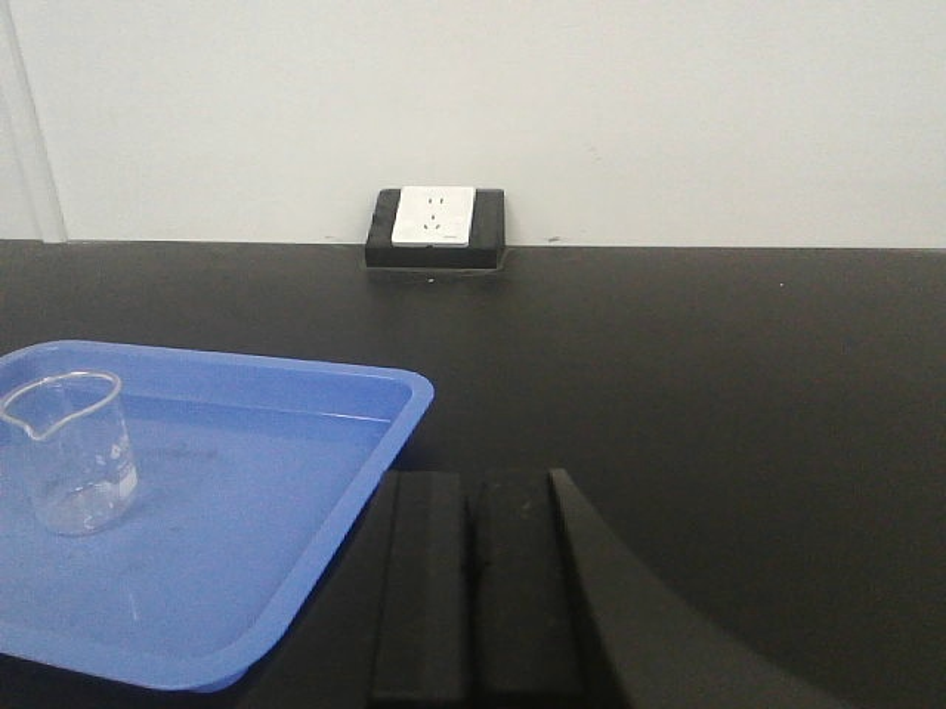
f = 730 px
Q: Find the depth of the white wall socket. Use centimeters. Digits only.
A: 81.7
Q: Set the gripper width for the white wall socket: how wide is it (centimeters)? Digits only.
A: 8.5
